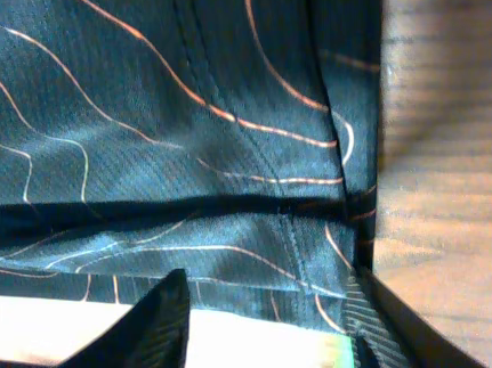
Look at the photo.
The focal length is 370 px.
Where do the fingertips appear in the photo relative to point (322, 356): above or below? above
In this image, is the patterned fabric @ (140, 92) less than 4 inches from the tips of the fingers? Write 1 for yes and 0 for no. 1
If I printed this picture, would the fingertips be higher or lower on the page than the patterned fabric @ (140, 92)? lower
